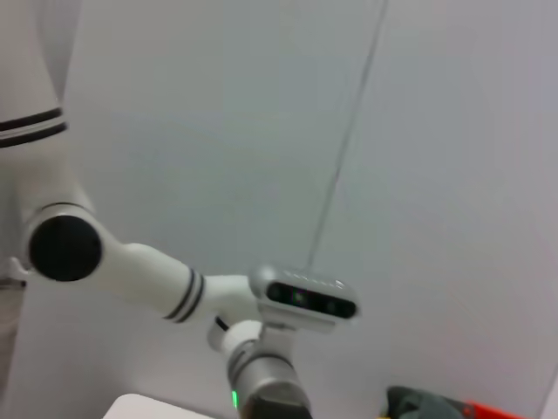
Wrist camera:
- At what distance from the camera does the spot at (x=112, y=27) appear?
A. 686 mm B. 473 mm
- A
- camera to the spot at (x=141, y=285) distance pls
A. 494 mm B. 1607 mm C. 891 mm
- A
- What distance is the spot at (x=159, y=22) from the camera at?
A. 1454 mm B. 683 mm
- B
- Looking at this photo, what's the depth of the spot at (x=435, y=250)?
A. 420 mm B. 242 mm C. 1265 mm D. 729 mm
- D
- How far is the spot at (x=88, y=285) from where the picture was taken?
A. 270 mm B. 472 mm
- B
